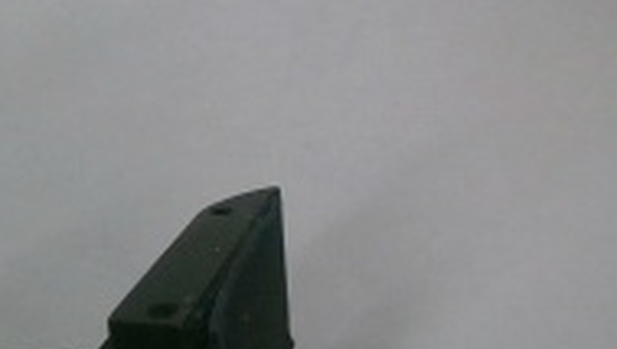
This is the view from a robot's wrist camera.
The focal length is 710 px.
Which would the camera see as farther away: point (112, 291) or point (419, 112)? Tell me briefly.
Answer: Point (419, 112).
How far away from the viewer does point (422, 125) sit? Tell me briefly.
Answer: Depth: 0.188 m.
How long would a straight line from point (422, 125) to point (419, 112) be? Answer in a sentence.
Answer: That's roughly 0.004 m.
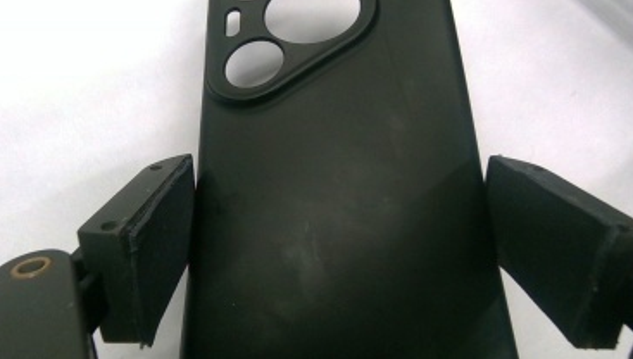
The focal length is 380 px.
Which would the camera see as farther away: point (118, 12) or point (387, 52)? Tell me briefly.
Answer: Point (118, 12).
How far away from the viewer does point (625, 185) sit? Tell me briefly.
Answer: Depth: 0.151 m.
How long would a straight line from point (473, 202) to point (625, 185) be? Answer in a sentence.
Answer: That's roughly 0.105 m.
